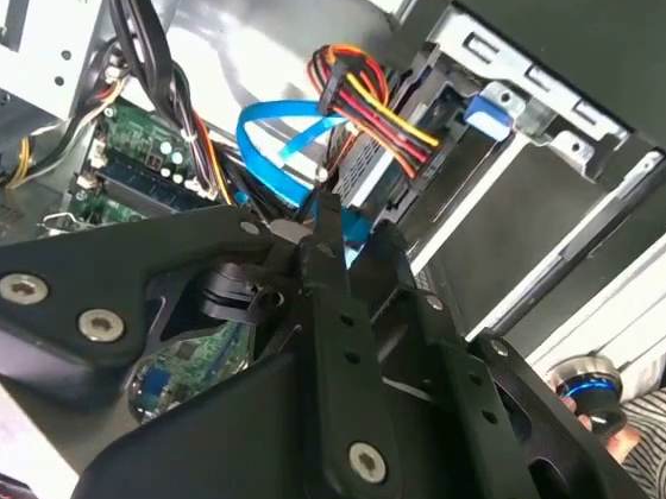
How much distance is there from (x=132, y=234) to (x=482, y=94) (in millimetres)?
137

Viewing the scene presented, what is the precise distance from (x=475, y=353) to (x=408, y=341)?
0.060ft

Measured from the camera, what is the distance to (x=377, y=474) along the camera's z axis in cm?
6.2

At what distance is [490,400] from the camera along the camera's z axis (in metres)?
0.09

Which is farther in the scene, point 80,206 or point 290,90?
point 80,206

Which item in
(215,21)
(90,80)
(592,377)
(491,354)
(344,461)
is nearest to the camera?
(344,461)

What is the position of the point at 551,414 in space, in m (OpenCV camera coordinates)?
(0.046, 0.035, 0.099)

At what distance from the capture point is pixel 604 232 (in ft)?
0.62

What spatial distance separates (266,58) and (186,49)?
5.4cm

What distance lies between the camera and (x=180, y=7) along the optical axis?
299 mm

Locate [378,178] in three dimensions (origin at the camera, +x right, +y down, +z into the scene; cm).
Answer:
(1.9, -3.0, 20.3)

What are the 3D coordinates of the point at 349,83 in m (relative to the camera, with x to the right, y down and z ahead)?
(0.006, -0.063, 0.181)

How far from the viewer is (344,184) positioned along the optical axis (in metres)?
0.24

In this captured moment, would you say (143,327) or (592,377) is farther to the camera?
(592,377)

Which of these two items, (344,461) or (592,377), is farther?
(592,377)

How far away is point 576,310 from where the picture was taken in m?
0.21

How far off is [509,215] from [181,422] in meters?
0.25

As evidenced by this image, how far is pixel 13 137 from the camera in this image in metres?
0.21

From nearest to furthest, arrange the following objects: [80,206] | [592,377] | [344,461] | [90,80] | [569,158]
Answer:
[344,461]
[569,158]
[90,80]
[80,206]
[592,377]

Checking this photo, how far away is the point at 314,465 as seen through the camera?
0.06 metres

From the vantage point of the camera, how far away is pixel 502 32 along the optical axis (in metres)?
0.15

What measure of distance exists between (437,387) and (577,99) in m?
0.12

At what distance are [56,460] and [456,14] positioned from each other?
0.15m
